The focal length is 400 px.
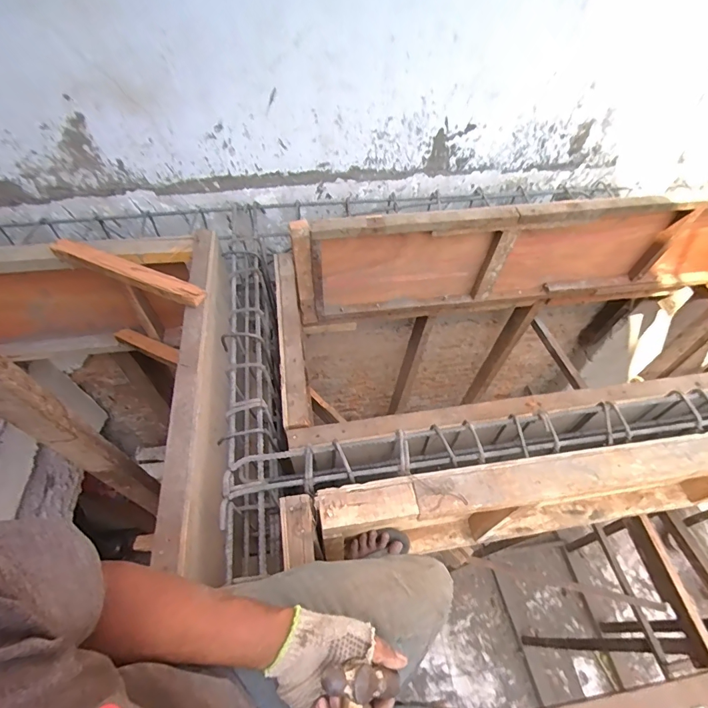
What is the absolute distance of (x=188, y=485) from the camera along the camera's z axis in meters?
0.699

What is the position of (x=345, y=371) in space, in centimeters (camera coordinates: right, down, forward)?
(-4.7, 8.8, 205.7)

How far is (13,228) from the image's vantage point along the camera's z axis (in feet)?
4.013

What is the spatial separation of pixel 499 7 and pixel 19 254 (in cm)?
135.5

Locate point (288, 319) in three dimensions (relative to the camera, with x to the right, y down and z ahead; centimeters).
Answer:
(-17.0, -8.9, 103.0)

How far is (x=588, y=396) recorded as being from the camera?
0.897 metres

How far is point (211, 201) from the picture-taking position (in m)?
1.224

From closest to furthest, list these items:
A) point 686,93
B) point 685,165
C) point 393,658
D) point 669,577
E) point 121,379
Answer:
point 393,658 → point 669,577 → point 686,93 → point 685,165 → point 121,379

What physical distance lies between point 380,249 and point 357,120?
0.349m

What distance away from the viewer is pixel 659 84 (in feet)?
3.606

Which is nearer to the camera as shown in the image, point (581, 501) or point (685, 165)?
point (581, 501)

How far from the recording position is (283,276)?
114.7cm

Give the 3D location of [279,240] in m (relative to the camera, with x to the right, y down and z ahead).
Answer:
(-0.263, -0.402, 1.404)

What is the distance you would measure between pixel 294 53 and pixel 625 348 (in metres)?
2.013

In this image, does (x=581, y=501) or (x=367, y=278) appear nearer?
(x=581, y=501)

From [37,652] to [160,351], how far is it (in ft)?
3.770

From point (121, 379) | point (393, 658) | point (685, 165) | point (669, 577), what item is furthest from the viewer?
point (121, 379)

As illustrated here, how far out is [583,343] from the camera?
83.20 inches

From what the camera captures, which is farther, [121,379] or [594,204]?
[121,379]

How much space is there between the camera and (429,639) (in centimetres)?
52.4

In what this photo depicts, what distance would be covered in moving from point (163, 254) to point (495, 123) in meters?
1.009

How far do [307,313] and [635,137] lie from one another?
3.836ft

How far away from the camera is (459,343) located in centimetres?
210.0
